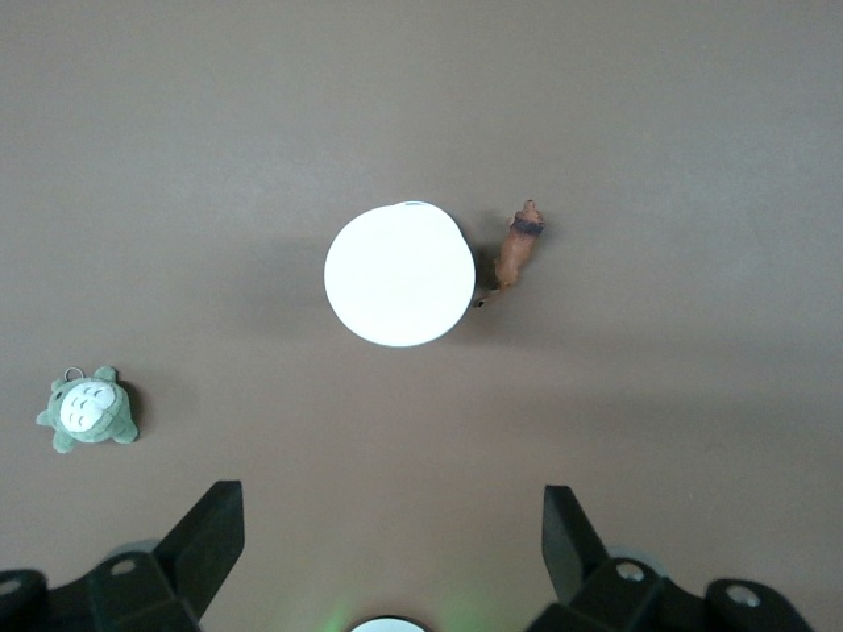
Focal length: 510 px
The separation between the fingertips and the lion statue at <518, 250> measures 16.6 inches.
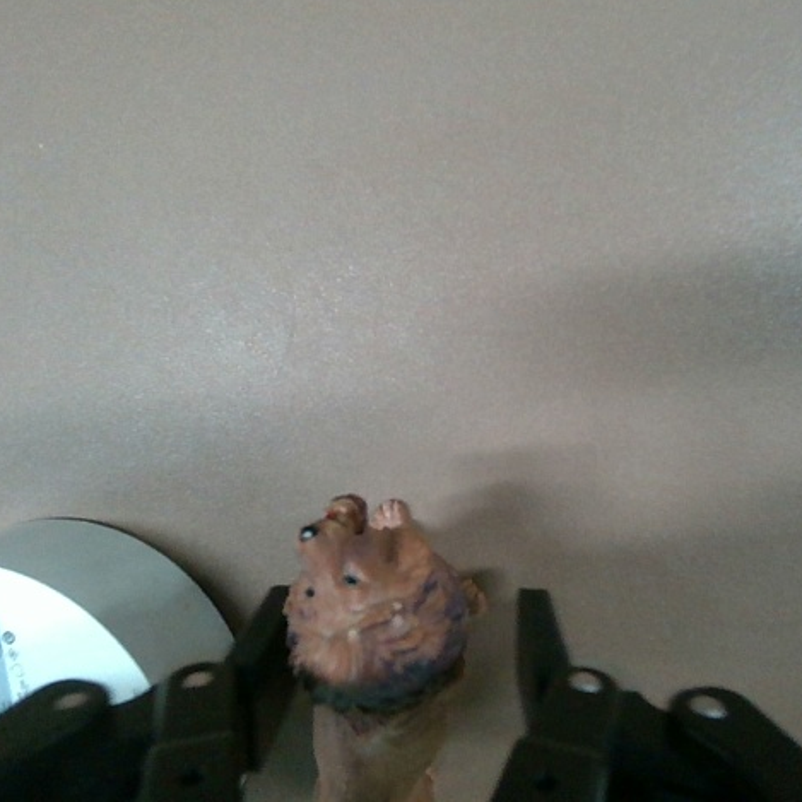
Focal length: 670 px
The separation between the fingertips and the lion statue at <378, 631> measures 2.2 inches.
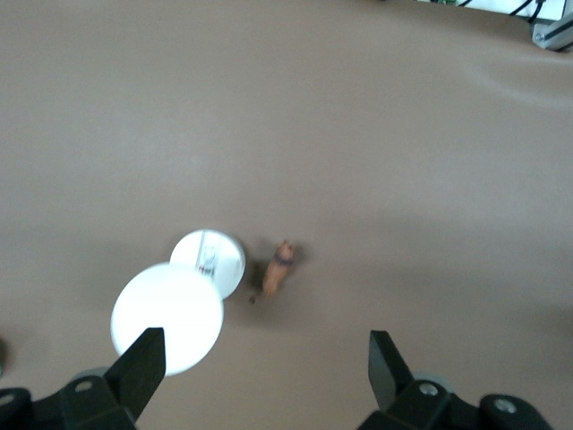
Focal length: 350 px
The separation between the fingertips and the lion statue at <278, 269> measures 14.3 inches.
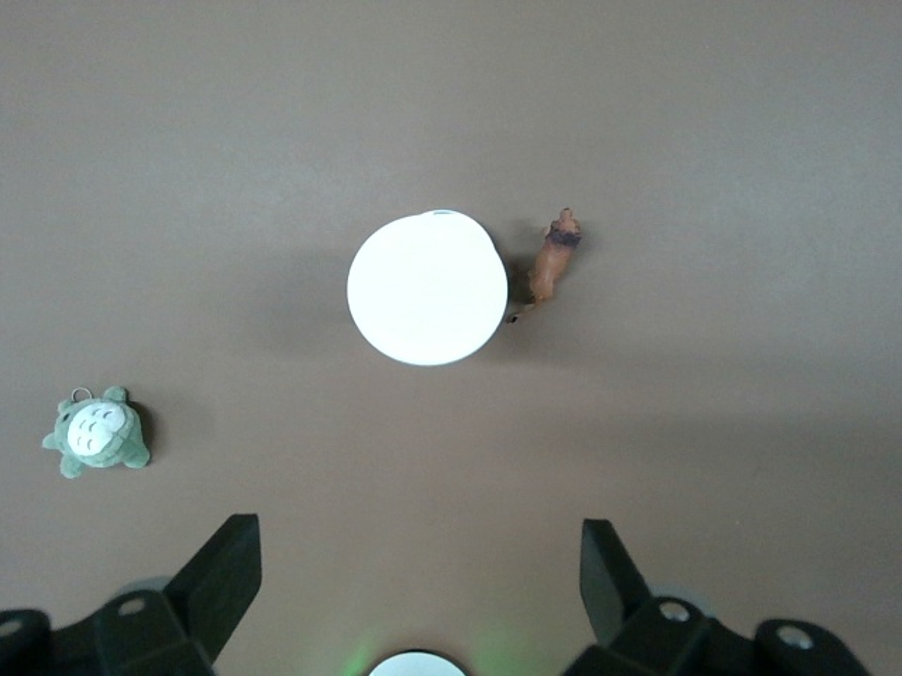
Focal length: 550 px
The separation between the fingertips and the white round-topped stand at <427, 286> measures 9.9 inches.
